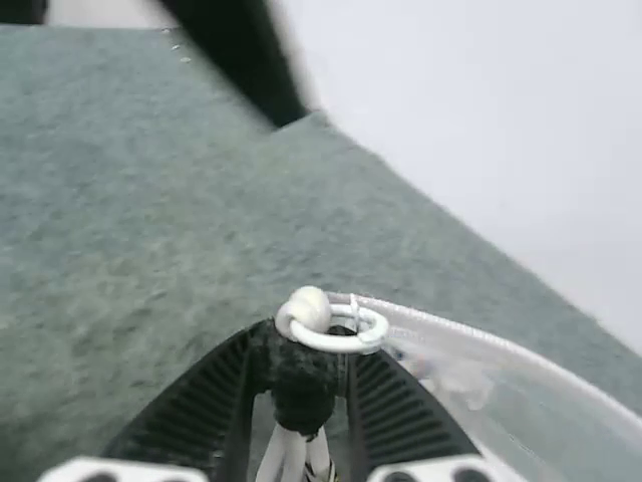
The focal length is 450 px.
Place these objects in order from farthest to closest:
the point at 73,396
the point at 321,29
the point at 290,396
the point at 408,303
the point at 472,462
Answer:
the point at 321,29, the point at 408,303, the point at 73,396, the point at 290,396, the point at 472,462

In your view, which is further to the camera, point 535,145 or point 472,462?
point 535,145

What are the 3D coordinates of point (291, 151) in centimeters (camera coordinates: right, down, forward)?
(-4.5, -10.3, 51.3)

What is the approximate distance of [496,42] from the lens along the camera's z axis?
1.501 ft

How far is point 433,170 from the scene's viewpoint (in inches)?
21.22

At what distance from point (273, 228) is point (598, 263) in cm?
32.5

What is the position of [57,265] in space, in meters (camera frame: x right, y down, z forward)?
(-0.184, 0.016, 0.306)

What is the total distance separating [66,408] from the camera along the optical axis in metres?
0.239

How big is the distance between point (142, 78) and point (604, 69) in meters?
0.475

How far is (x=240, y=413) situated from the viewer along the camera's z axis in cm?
9.2

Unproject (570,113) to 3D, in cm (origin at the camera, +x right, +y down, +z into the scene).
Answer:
(22.8, -12.2, 43.3)

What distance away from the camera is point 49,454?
22.2cm

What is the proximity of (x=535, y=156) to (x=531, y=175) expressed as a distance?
0.020 m

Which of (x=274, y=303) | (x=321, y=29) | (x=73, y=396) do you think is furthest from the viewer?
(x=321, y=29)

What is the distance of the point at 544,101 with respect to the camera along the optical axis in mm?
445

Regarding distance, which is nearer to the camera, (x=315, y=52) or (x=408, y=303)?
(x=408, y=303)

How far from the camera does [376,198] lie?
19.78 inches

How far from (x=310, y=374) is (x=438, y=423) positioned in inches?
1.29

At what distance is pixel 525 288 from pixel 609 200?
0.380 ft

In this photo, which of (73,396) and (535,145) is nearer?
(73,396)

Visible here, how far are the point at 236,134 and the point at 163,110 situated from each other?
79mm

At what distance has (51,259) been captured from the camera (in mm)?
309

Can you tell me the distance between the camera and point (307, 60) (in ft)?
2.003
